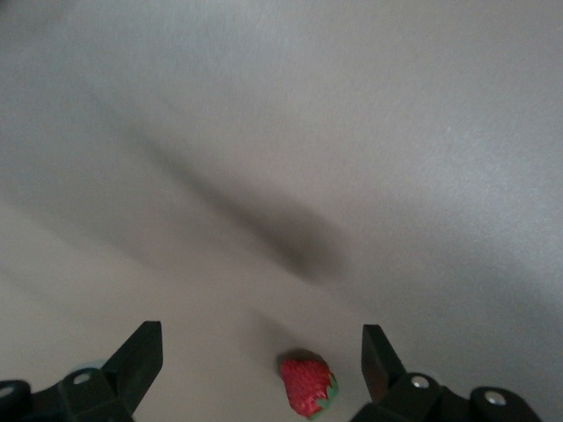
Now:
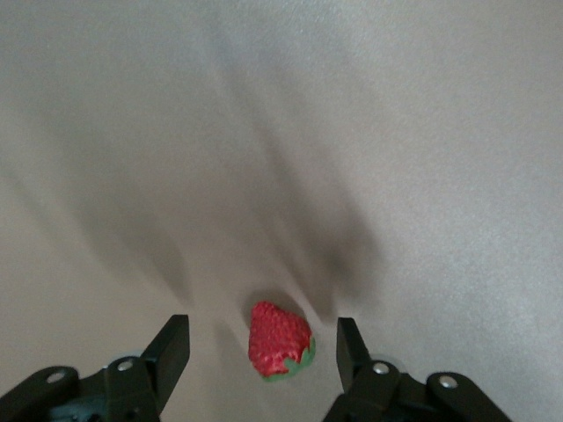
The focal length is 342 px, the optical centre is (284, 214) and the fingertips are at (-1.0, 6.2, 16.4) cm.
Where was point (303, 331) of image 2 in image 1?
[322, 372]
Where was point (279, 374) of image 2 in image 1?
[317, 412]
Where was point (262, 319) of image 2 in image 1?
[290, 376]
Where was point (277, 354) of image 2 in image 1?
[310, 399]
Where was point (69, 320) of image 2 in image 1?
out of view
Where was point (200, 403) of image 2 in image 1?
out of view
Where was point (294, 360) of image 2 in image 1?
[323, 398]
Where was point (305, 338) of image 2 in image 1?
[325, 376]
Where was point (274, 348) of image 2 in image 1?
[305, 396]
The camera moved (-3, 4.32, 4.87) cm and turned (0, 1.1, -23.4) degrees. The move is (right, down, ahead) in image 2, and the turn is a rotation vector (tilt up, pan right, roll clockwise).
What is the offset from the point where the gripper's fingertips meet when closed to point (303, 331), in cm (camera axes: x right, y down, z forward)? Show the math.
Match in image 1: (322, 372)
Lens distortion: small
Corrected for the turn = (322, 372) rotated by (0, -1.1, 23.4) degrees = (250, 373)
Parallax in x = 250 - 303 = -53 px
Pixels from centre = 250 - 284 = -34 px
Depth = (focal length * move right - pixels from centre * move ahead) / parallax = (342 * (-3) - (-34) * 4.87) / (-53) = (-1026 - (-165.58)) / (-53) = -860.42 / (-53) = 16.2 cm
Right of the camera = (x - centre x) * depth / focal length = (303 - 284) * 16.2 / 342 = 0.9 cm
Down from the camera = (y - centre y) * depth / focal length = (331 - 214) * 16.2 / 342 = 5.5 cm
From the fingertips = (right, down, depth) - fingertips = (0.9, 5.5, 16.2) - (-1.0, 6.2, 16.4) = (1.9, -0.7, -0.2) cm
Between the fingers? yes
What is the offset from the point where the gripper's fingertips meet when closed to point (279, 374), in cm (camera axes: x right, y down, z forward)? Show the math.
Match in image 1: (317, 412)
Lens distortion: small
Corrected for the turn = (317, 412) rotated by (0, -1.1, 23.4) degrees = (229, 408)
Parallax in x = 229 - 279 = -50 px
Pixels from centre = 229 - 284 = -55 px
Depth = (focal length * move right - pixels from centre * move ahead) / parallax = (342 * (-3) - (-55) * 4.87) / (-50) = (-1026 - (-267.85)) / (-50) = -758.15 / (-50) = 15.2 cm
Right of the camera = (x - centre x) * depth / focal length = (279 - 284) * 15.2 / 342 = -0.2 cm
Down from the camera = (y - centre y) * depth / focal length = (374 - 214) * 15.2 / 342 = 7.1 cm
From the fingertips = (right, down, depth) - fingertips = (-0.2, 7.1, 15.2) - (-1.0, 6.2, 16.4) = (0.8, 0.9, -1.2) cm
Between the fingers? yes
